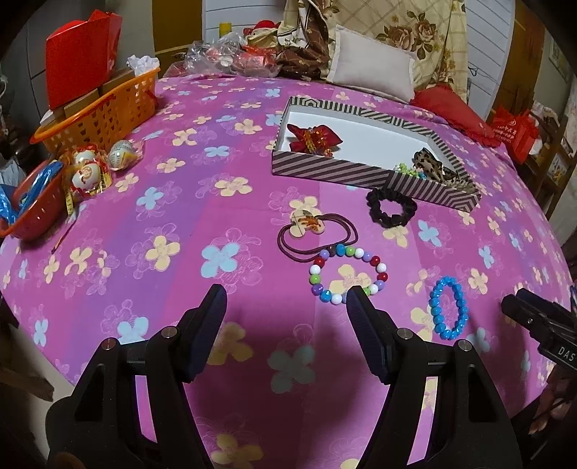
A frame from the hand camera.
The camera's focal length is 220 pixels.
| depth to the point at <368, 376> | 14 cm. |
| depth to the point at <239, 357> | 15 cm. |
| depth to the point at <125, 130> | 35 cm. |
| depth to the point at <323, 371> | 14 cm. |
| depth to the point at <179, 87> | 50 cm. |
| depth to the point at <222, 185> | 26 cm. |
